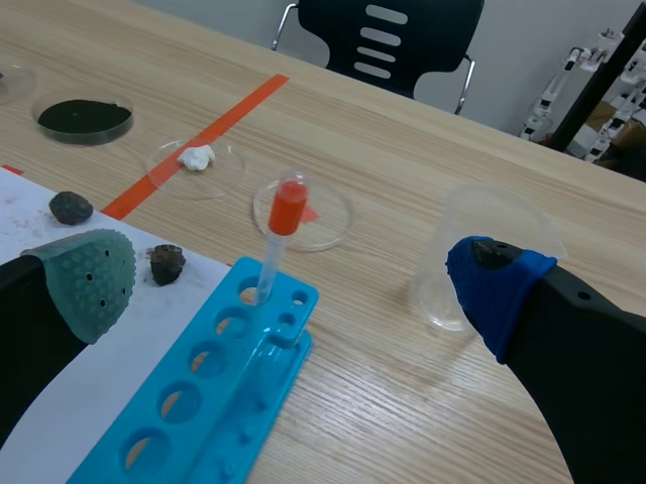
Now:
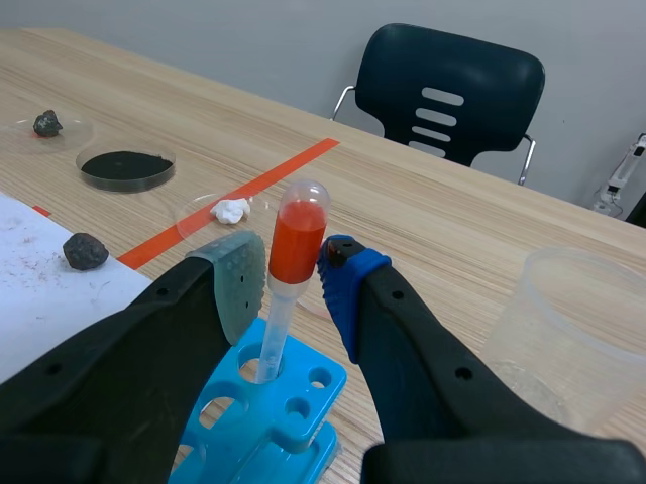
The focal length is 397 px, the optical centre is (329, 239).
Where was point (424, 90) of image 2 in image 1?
[368, 7]
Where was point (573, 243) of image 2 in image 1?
[497, 168]
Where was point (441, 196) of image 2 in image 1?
[386, 130]
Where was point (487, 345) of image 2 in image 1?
[421, 261]
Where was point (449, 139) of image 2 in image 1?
[394, 59]
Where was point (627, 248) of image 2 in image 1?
[540, 170]
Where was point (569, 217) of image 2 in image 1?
[496, 144]
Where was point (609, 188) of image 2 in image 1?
[541, 102]
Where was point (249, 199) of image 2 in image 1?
[212, 144]
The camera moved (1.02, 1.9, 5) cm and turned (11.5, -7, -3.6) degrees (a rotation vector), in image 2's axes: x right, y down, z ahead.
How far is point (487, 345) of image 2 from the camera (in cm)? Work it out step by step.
Match in image 1: (421, 261)
Lens distortion: small
Corrected for the turn = (421, 261) rotated by (-11.5, 7, 3.6) degrees = (474, 353)
Disparity in x = 474 - 487 = -13 px
Pixels from centre = 474 - 329 = 145 px
Depth = (focal length * move right - pixels from centre * move ahead) / disparity = (397 * 1.02 - 145 * 5) / (-13) = (404.94 - 725) / (-13) = -320.06 / (-13) = 24.6 cm
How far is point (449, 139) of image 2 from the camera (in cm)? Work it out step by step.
Match in image 1: (394, 59)
Lens distortion: small
Corrected for the turn = (394, 59) rotated by (-11.5, 7, 3.6) degrees = (448, 150)
Disparity in y = 150 - 139 = 11 px
Pixels from centre = 150 - 239 = -89 px
Depth = (focal length * move down - pixels from centre * move ahead) / disparity = (397 * 1.9 - (-89) * 5) / 11 = (754.3 - (-445)) / 11 = 1199.3 / 11 = 109.0 cm
